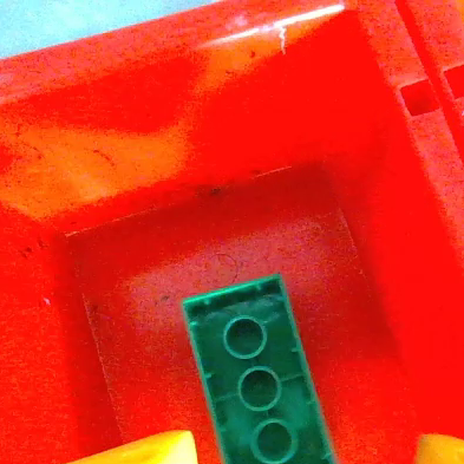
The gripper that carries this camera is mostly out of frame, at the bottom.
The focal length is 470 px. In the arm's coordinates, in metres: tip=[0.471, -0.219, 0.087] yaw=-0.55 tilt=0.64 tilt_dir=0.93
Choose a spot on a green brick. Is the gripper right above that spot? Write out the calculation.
Green brick: at (260, 391)
Spot straight below the gripper: (294, 429)
Error right in the image: about -0.010 m
Error up in the image: about 0.011 m
Image right, in the arm's axes = (cos(yaw), sin(yaw)) = (cos(-0.55), sin(-0.55)) = (0.853, -0.523)
Image up, in the arm's axes = (-sin(yaw), cos(yaw)) = (0.523, 0.853)
Move = error right * image right + error up * image up = -0.010 * (0.853, -0.523) + 0.011 * (0.523, 0.853) = (-0.003, 0.015) m
Goal = tip + move = (0.471, -0.219) + (-0.003, 0.015) = (0.468, -0.204) m
Distance to move = sqrt((-0.003)^2 + 0.015^2) = 0.015 m
Lined up (within 0.02 m)? 0.015 < 0.02, so yes
